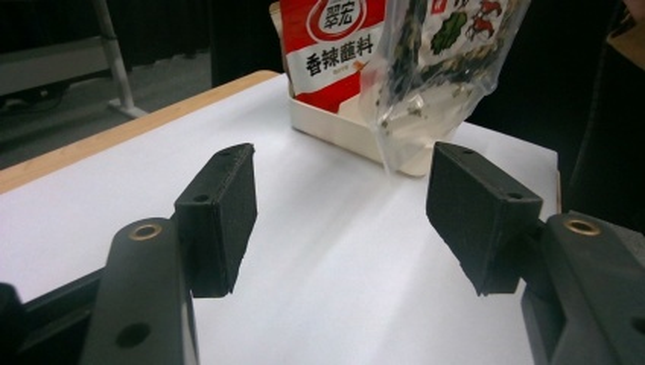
### How far is the spot at pixel (110, 25) from where the picture was taken?
Estimated at 1.473m.

### is there a red sauce packet here
Reply YES or NO.
YES.

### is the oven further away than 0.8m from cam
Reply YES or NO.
I can't answer that: there isn't an oven in the photo.

### From where this photo was taken, how far away is the spot at pixel (473, 292)?
Looks like 0.295m.

